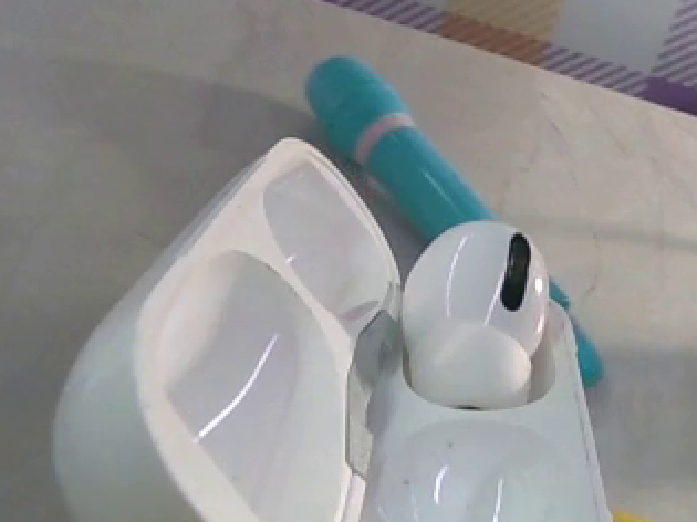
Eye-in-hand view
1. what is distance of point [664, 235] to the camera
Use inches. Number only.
19.2
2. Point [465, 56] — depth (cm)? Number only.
61.2
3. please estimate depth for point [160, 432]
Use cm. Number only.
5.2
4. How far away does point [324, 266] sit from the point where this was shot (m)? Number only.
0.090
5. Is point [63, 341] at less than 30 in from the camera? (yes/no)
Yes.
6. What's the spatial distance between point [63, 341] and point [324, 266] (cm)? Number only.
29.8
